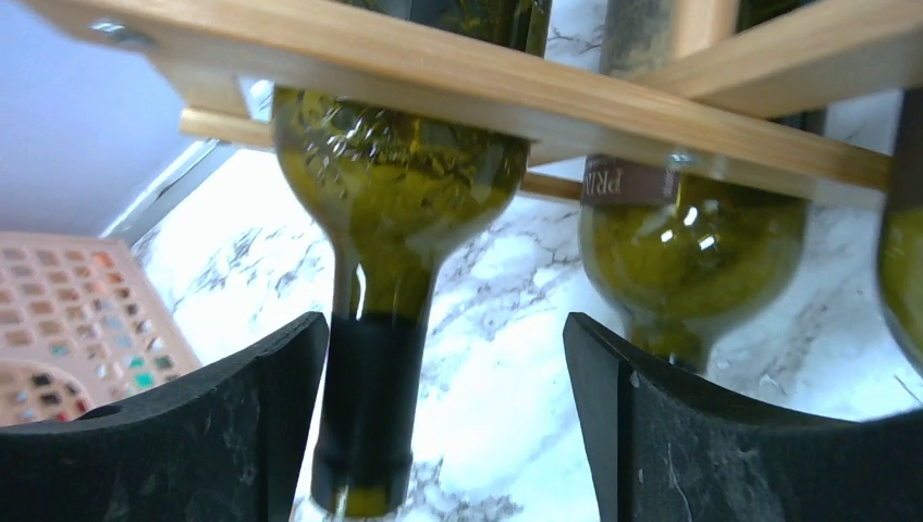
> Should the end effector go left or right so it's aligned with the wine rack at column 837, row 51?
right
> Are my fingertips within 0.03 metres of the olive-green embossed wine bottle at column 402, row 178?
no
